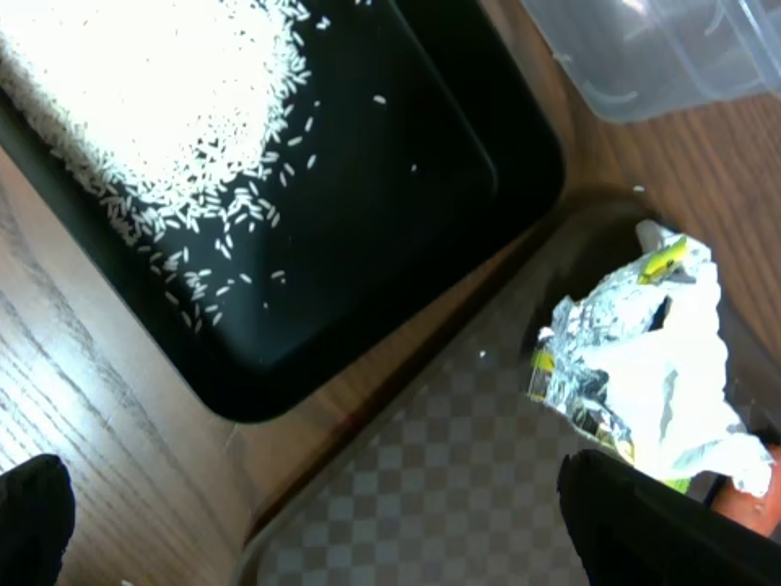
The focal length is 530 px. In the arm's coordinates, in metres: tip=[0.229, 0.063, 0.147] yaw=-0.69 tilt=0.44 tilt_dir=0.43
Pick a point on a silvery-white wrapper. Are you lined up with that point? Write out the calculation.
Silvery-white wrapper: at (637, 368)
Spot straight below the gripper: (243, 344)
Offset right in the image ~ 0.184 m
Offset up in the image ~ -0.010 m
Image right, in the arm's axes = (cos(yaw), sin(yaw)) = (cos(-0.69), sin(-0.69)) = (0.771, -0.637)
Image up, in the arm's axes = (-sin(yaw), cos(yaw)) = (0.637, 0.771)
Move = offset right * image right + offset up * image up = 0.184 * (0.771, -0.637) + (-0.010) * (0.637, 0.771) = (0.135, -0.125) m
New position = tip + move = (0.229, 0.063) + (0.135, -0.125) = (0.364, -0.062) m
Length of the move = sqrt(0.135**2 + (-0.125)**2) = 0.184 m
Lined up (within 0.02 m)? 0.184 >= 0.02, so no
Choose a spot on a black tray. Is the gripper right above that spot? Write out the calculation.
Black tray: at (391, 228)
Spot straight below the gripper: (243, 344)
Offset right in the image ~ 0.069 m
Offset up in the image ~ 0.054 m
Image right, in the arm's axes = (cos(yaw), sin(yaw)) = (cos(-0.69), sin(-0.69)) = (0.771, -0.637)
Image up, in the arm's axes = (-sin(yaw), cos(yaw)) = (0.637, 0.771)
Move = offset right * image right + offset up * image up = 0.069 * (0.771, -0.637) + 0.054 * (0.637, 0.771) = (0.088, -0.002) m
New position = tip + move = (0.229, 0.063) + (0.088, -0.002) = (0.317, 0.061) m
Length of the move = sqrt(0.088**2 + (-0.002)**2) = 0.088 m
Lined up (within 0.02 m)? 0.088 >= 0.02, so no
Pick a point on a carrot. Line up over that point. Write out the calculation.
Carrot: at (759, 513)
Spot straight below the gripper: (243, 344)
Offset right in the image ~ 0.266 m
Offset up in the image ~ -0.090 m
Image right, in the arm's axes = (cos(yaw), sin(yaw)) = (cos(-0.69), sin(-0.69)) = (0.771, -0.637)
Image up, in the arm's axes = (-sin(yaw), cos(yaw)) = (0.637, 0.771)
Move = offset right * image right + offset up * image up = 0.266 * (0.771, -0.637) + (-0.090) * (0.637, 0.771) = (0.148, -0.239) m
New position = tip + move = (0.229, 0.063) + (0.148, -0.239) = (0.377, -0.176) m
Length of the move = sqrt(0.148**2 + (-0.239)**2) = 0.281 m
Lined up already (within 0.02 m)? 0.281 >= 0.02, so no
